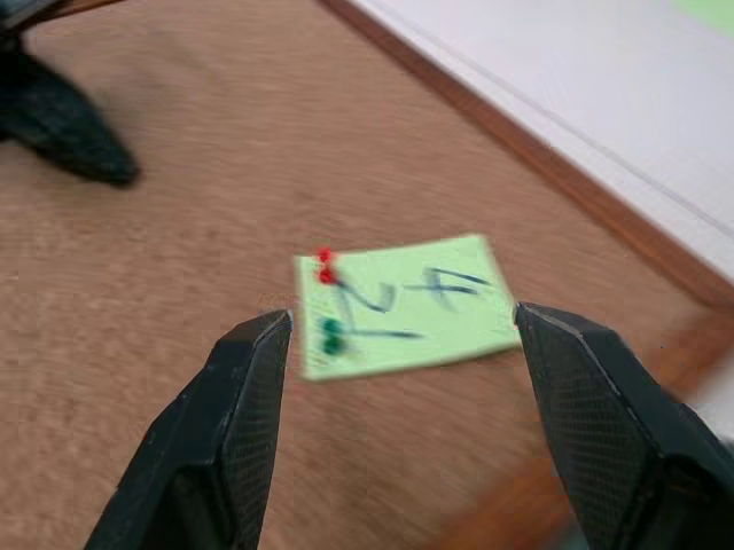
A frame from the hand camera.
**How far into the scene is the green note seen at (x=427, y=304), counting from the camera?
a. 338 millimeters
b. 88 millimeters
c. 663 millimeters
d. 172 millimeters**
d. 172 millimeters

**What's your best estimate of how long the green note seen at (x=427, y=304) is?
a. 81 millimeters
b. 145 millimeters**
a. 81 millimeters

